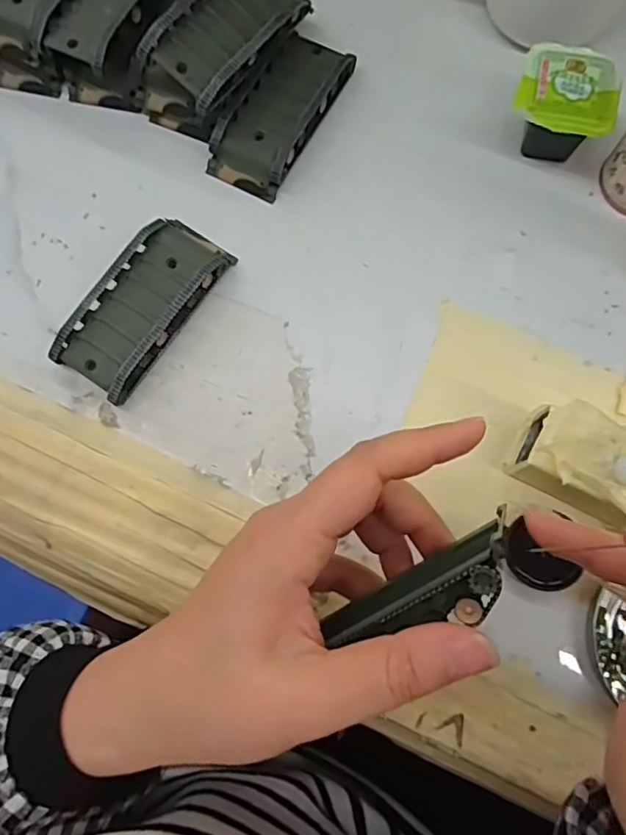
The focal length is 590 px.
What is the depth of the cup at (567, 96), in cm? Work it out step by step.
Endpoints: (560, 44), (560, 162)
Real size ≈ 6.2 cm
Size in the image = 162 - 44 = 118 px
Depth = focal length × real size / size in the image = 590 × 6.2 / 118 = 31.0 cm
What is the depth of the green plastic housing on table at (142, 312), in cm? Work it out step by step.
Endpoints: (198, 234), (84, 377)
Real size ≈ 9.4 cm
Size in the image = √((198 - 84)² + (377 - 234)²) = 183 px
Depth = focal length × real size / size in the image = 590 × 9.4 / 183 = 30.3 cm
